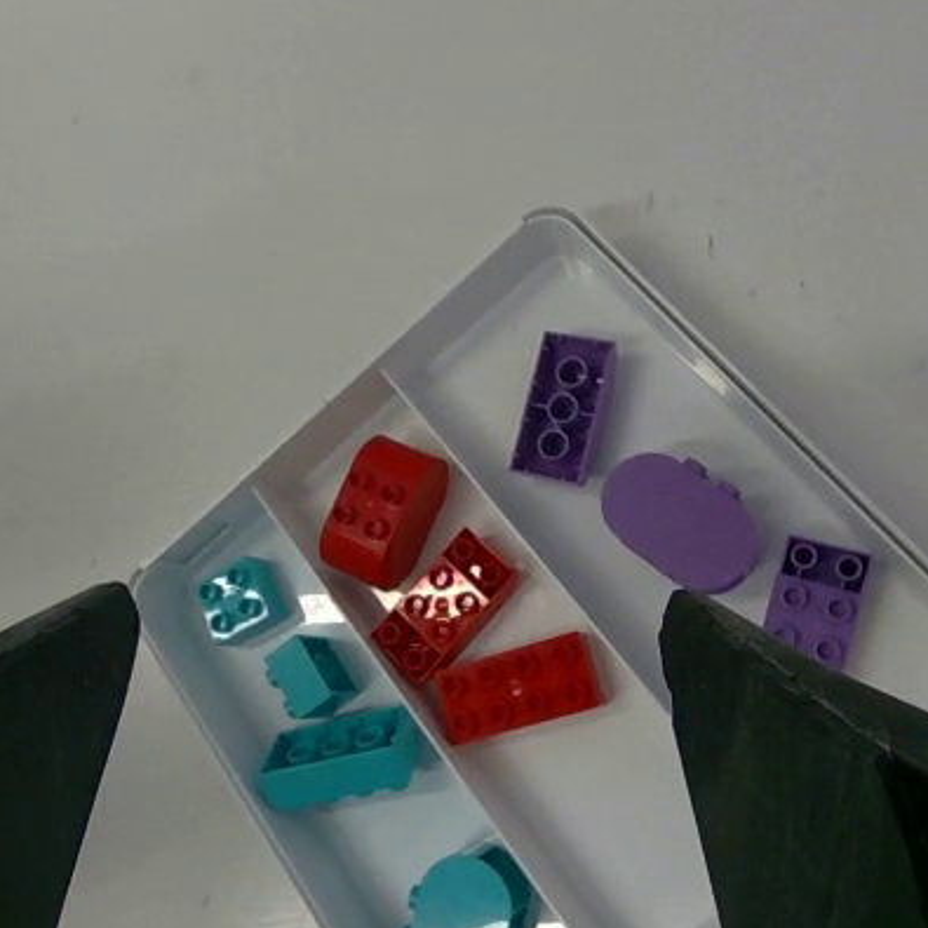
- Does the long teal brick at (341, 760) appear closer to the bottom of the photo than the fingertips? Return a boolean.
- True.
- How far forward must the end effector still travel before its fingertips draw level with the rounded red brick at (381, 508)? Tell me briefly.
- Something like 0.16 m.
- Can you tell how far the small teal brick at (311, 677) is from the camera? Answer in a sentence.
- The camera is 0.39 m from the small teal brick at (311, 677).
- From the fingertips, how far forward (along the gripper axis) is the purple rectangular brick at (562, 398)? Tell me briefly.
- Around 0.20 m to go.
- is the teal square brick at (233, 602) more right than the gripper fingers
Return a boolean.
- False
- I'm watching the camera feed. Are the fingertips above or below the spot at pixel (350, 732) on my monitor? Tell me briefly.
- The fingertips appear above the spot at pixel (350, 732) in the picture.
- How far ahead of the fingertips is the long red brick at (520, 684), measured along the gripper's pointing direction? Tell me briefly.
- Still 0.10 m.
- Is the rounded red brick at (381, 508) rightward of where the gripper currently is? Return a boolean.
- False
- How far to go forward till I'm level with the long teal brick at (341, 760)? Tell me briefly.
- 0.08 m more.
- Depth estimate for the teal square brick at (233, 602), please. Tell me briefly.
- 0.43 m from the camera.
